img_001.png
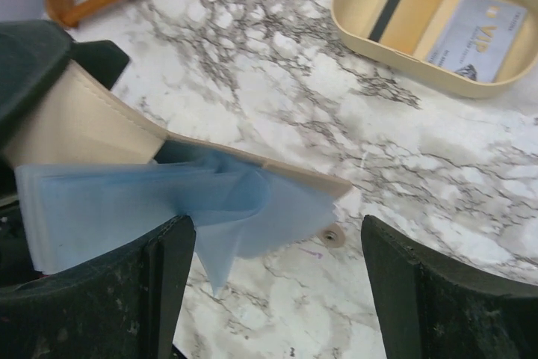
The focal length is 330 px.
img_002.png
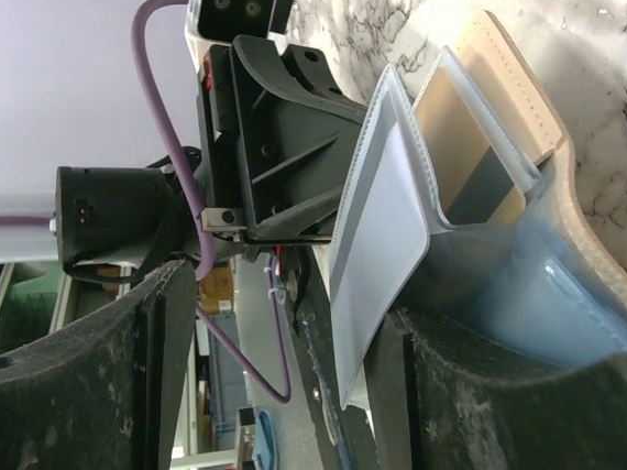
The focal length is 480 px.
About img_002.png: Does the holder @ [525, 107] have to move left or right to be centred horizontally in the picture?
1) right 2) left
2) left
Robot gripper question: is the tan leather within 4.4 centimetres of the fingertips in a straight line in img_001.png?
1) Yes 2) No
2) No
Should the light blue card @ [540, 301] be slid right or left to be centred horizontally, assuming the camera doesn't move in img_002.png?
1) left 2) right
1) left
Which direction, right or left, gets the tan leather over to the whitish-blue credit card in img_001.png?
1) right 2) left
1) right
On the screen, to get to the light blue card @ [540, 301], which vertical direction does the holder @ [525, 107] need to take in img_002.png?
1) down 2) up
1) down
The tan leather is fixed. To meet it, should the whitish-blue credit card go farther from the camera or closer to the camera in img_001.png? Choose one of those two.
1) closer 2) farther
1) closer
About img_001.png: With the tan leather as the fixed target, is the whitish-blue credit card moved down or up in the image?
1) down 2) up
1) down
